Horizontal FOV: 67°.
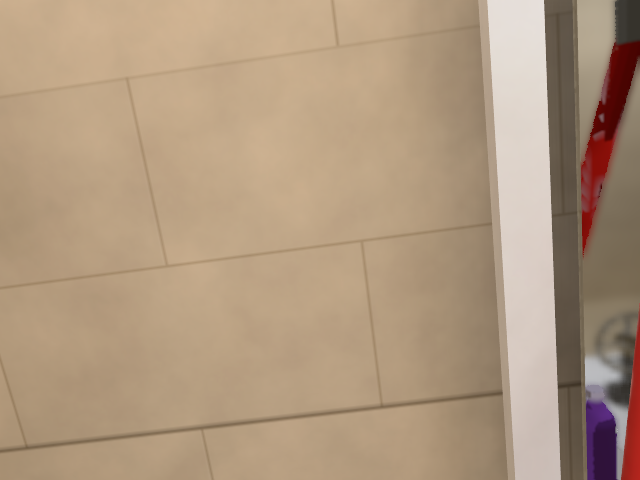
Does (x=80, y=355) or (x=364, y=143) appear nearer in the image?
(x=364, y=143)

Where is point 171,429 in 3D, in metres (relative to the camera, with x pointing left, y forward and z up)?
(0.247, 0.801, -0.315)

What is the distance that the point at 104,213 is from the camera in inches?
28.49

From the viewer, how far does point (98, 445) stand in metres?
0.81

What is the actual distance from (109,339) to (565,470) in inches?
30.75

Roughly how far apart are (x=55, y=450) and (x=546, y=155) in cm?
87.8

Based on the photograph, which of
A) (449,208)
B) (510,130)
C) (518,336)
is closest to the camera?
(510,130)

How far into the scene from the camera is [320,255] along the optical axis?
73.3 cm

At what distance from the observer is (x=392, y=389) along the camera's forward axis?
780mm

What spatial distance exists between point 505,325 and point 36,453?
0.78 meters

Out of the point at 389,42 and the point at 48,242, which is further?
the point at 48,242

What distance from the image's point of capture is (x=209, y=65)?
0.68 metres

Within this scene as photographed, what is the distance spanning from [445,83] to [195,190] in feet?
1.28

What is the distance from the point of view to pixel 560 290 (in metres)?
0.74

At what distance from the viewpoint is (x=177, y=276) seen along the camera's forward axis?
0.74 m

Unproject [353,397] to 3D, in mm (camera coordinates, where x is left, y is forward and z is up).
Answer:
(-54, 784, -256)

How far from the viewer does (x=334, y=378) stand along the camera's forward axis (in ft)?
2.55

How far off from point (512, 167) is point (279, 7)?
0.38 meters

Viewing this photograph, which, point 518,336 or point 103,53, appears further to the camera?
point 103,53

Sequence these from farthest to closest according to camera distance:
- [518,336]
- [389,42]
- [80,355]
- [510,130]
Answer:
[80,355], [389,42], [518,336], [510,130]

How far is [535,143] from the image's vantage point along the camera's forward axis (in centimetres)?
55.1

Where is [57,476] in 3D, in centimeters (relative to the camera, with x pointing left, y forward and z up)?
(44.9, 82.4, -40.4)

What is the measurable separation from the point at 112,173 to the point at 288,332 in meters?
0.36
